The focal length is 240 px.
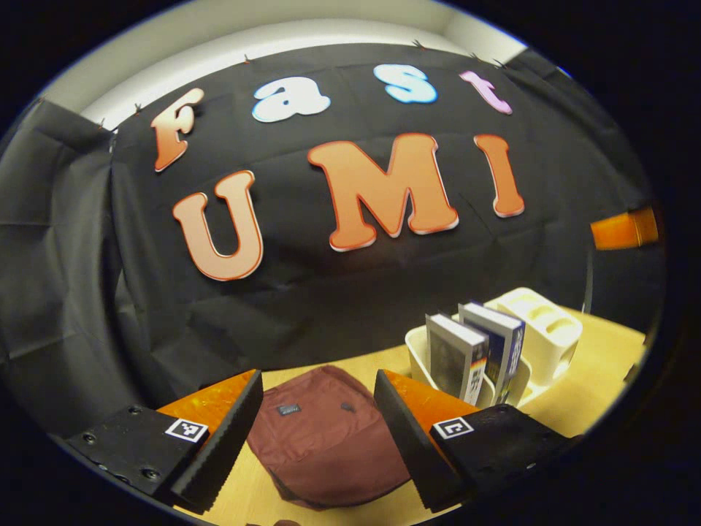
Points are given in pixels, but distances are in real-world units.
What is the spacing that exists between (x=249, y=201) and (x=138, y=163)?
500mm

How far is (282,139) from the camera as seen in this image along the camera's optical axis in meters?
0.536

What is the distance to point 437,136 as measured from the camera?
1.832 feet

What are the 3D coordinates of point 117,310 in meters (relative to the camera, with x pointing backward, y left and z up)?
(-0.442, 0.718, -0.172)

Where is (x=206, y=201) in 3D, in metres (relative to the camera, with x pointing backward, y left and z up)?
(-0.552, 0.403, 0.204)

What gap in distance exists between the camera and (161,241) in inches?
21.45

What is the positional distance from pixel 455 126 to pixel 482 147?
0.110m

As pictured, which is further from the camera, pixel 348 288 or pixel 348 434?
pixel 348 288

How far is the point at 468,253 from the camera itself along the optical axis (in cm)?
63.1

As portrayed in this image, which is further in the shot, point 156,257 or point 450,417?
point 156,257

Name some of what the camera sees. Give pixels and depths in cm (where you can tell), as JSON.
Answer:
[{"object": "schoolbag", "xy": [321, 438], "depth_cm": 33.1}, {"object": "bookshelf", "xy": [540, 329]}, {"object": "table", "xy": [584, 394]}]

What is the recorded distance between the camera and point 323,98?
0.523m

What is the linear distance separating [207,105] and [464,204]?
2.952ft

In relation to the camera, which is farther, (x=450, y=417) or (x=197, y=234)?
(x=197, y=234)

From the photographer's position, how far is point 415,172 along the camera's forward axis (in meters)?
0.570

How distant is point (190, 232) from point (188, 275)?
15.1cm

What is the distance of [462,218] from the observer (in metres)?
0.609

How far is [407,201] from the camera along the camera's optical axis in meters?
0.582
